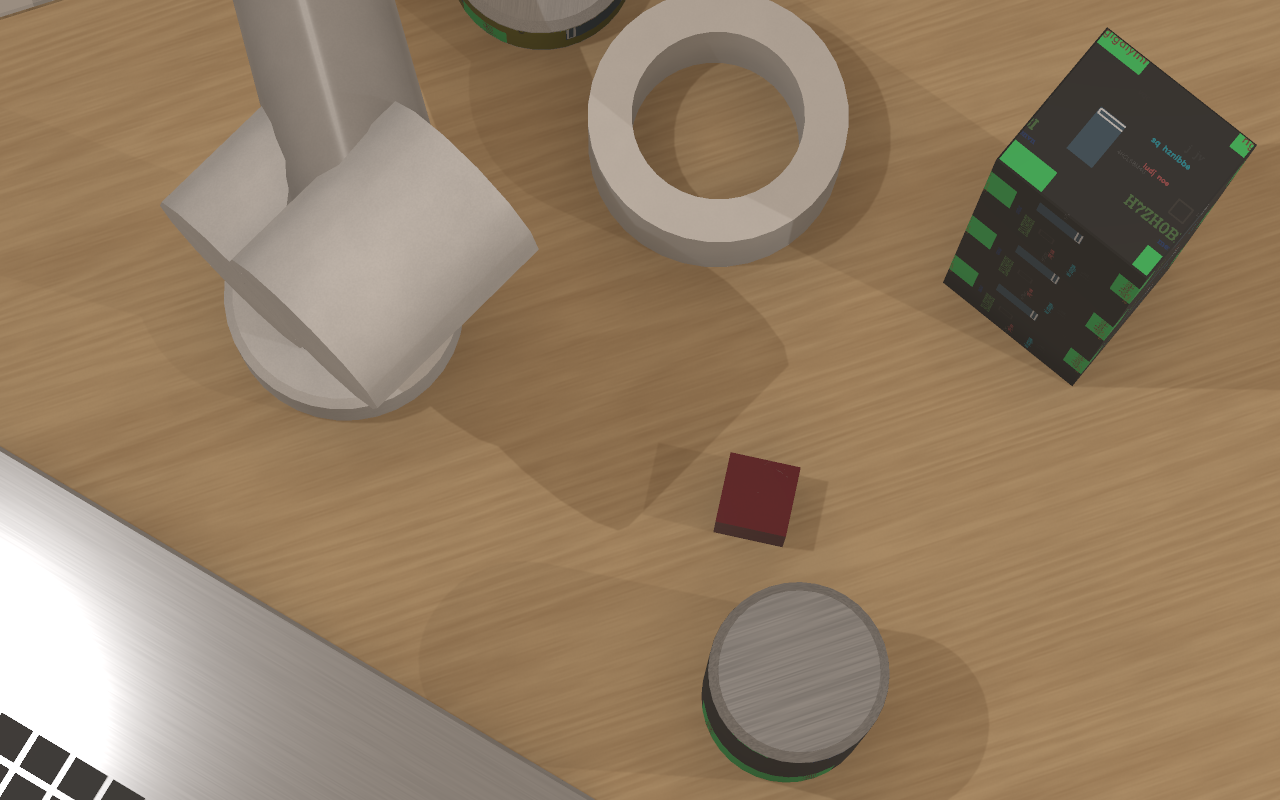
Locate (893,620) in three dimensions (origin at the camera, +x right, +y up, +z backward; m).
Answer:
(0.112, -0.097, -1.509)

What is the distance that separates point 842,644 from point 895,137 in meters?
0.269

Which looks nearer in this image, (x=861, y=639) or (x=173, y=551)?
(x=861, y=639)

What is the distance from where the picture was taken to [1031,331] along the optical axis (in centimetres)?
150.0

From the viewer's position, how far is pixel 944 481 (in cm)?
152.1

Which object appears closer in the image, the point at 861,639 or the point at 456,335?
the point at 861,639

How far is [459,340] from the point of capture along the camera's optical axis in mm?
1531

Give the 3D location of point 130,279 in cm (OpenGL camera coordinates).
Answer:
(-22.8, 5.4, -153.5)

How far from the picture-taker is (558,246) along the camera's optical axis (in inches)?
60.62

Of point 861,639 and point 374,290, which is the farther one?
point 861,639

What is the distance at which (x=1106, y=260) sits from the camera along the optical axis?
133.4 centimetres

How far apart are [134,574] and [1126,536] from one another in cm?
43.7

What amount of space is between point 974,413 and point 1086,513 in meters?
0.066

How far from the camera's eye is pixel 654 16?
59.46 inches

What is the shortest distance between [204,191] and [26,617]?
0.903ft

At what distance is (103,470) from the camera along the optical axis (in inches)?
59.79

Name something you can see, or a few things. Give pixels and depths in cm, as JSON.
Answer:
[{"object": "box", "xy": [1093, 205], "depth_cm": 132.2}, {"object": "block", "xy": [757, 499], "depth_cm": 148.7}]

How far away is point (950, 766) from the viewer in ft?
4.913
